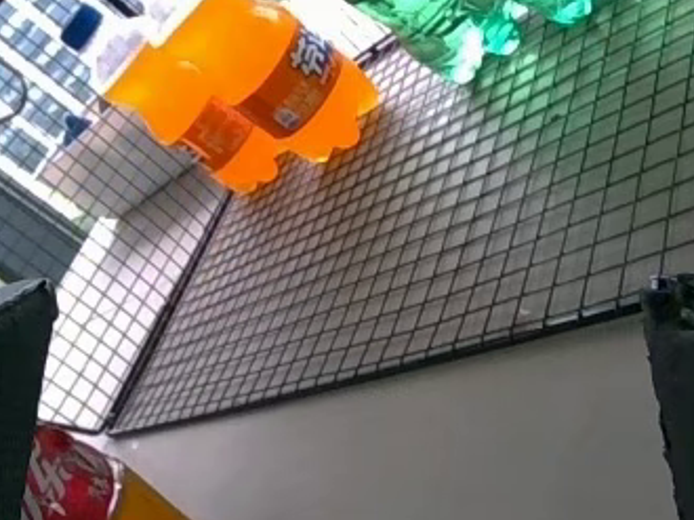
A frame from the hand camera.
Q1. How far away from the viewer does point (316, 100) sit? Roughly is fine.
A1. 454mm.

Q2. What is the distance between point (165, 331) and point (133, 346), measured point to point? Roughly is fine.
A2. 33mm.

Q3. What's the camera's distance to point (522, 209)? Roughly is fine.
A3. 313mm.

